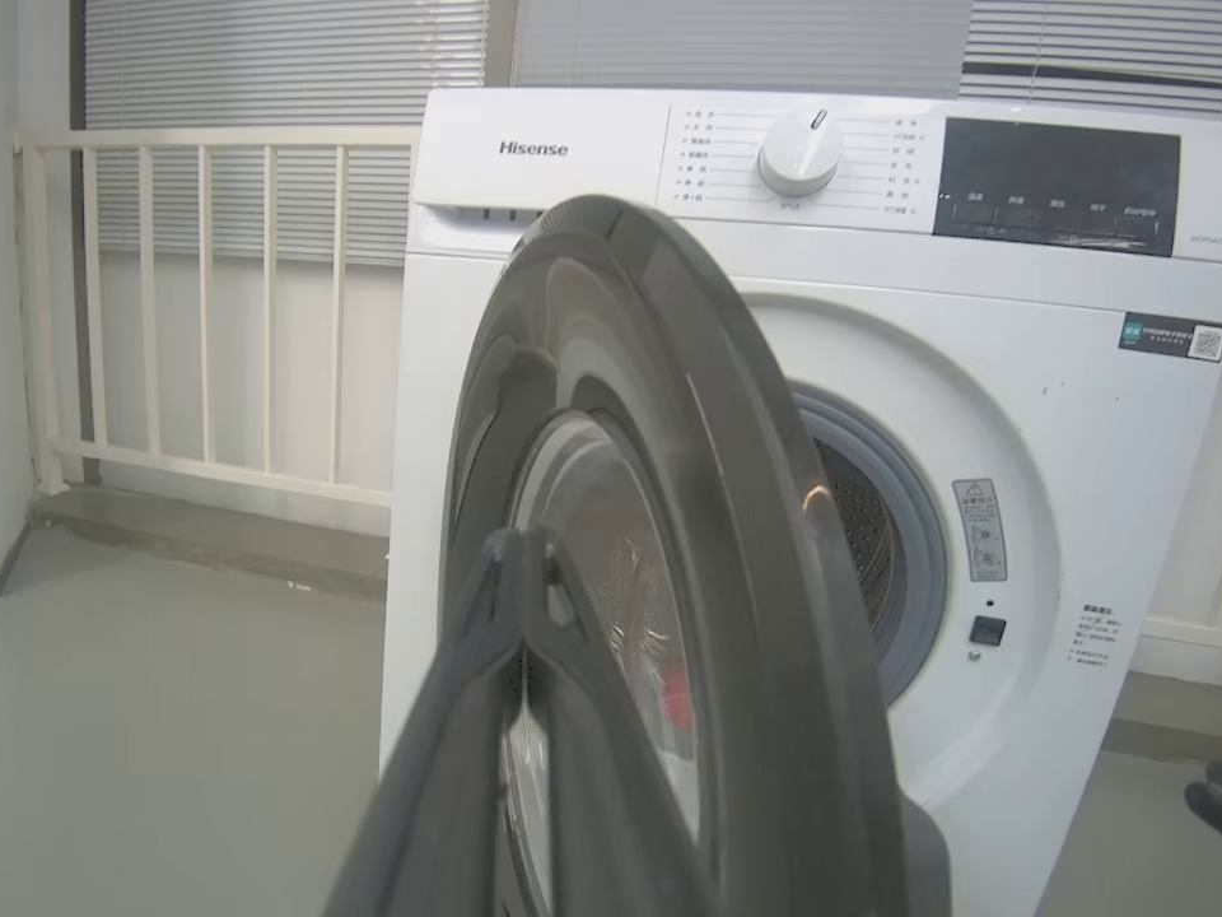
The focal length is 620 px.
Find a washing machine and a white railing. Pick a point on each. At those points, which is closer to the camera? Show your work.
Washing machine: at (976, 252), depth ≈ 41.3 cm
White railing: at (60, 447), depth ≈ 160.3 cm
Compare the depths: 41.3 < 160.3
Closer to the camera: washing machine
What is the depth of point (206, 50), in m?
1.373
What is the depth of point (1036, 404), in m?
0.422
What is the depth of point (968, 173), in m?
0.405
